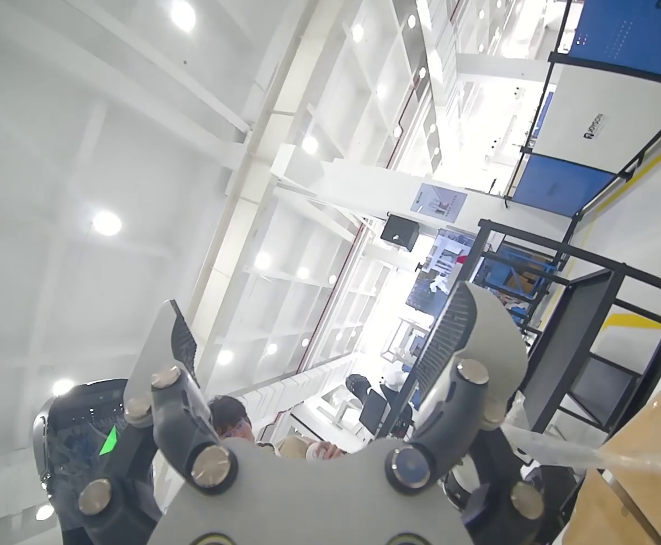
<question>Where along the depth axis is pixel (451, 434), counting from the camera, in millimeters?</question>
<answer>around 65 mm</answer>
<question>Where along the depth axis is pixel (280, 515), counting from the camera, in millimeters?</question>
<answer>around 50 mm</answer>
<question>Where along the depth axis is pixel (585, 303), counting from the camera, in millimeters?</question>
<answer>around 725 mm</answer>
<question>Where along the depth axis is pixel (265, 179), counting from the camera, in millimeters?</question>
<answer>around 3419 mm</answer>
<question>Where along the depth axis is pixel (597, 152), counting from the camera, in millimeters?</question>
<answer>around 2423 mm</answer>
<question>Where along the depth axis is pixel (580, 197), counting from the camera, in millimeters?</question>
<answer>around 2998 mm</answer>
